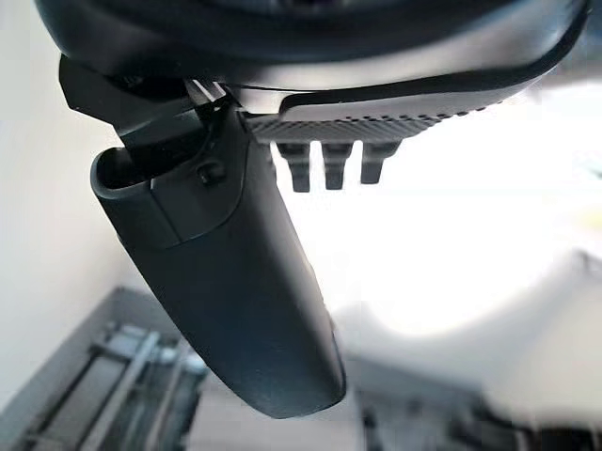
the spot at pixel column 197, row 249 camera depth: 6.7 cm
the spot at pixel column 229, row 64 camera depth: 4.9 cm
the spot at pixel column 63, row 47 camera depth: 4.9 cm
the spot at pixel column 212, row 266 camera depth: 7.0 cm
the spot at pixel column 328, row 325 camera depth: 9.9 cm
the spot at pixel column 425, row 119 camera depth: 6.8 cm
